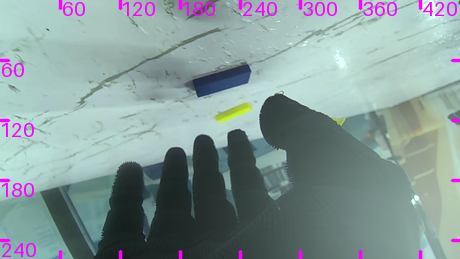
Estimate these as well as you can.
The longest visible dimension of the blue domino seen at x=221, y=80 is 1.7 inches.
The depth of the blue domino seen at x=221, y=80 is 5.7 inches.
